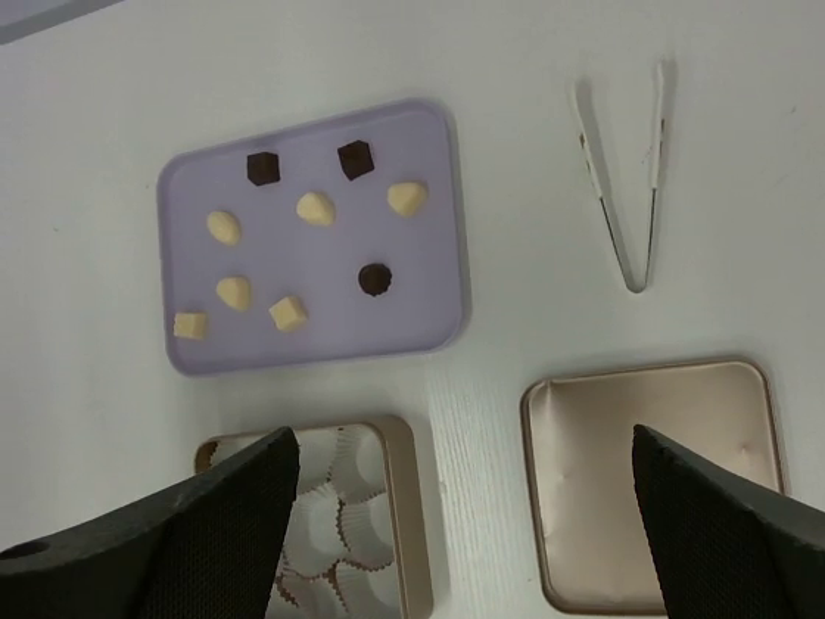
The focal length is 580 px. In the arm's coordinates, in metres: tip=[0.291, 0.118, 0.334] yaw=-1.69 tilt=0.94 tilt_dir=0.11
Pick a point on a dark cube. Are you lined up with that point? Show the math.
Dark cube: pixel (355, 158)
Where the gripper would land if lowered vertically: (586, 396)
Offset right in the picture ≈ -0.198 m
Offset up in the picture ≈ 0.210 m
Picture right, in the arm's axes = (cos(yaw), sin(yaw)) = (cos(-1.69), sin(-1.69)) = (-0.119, -0.993)
Picture up, in the arm's axes = (-sin(yaw), cos(yaw)) = (0.993, -0.119)
Move = offset right * picture right + offset up * picture up = -0.198 * (-0.119, -0.993) + 0.210 * (0.993, -0.119) = (0.232, 0.172) m
Target = tip + move = (0.291, 0.118) + (0.232, 0.172) = (0.523, 0.290) m
Distance to move = sqrt(0.232^2 + 0.172^2) = 0.289 m
Lined up (within 0.02 m)? 0.289 >= 0.02, so no
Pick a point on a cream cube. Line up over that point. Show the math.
Cream cube: pixel (288, 313)
Where the gripper would land if lowered vertically: (586, 396)
Offset right in the picture ≈ -0.263 m
Offset up in the picture ≈ 0.074 m
Picture right, in the arm's axes = (cos(yaw), sin(yaw)) = (cos(-1.69), sin(-1.69)) = (-0.119, -0.993)
Picture up, in the arm's axes = (-sin(yaw), cos(yaw)) = (0.993, -0.119)
Move = offset right * picture right + offset up * picture up = -0.263 * (-0.119, -0.993) + 0.074 * (0.993, -0.119) = (0.105, 0.252) m
Target = tip + move = (0.291, 0.118) + (0.105, 0.252) = (0.396, 0.370) m
Distance to move = sqrt(0.105^2 + 0.252^2) = 0.273 m
Lined up before the move (within 0.02 m)? 0.273 >= 0.02, so no
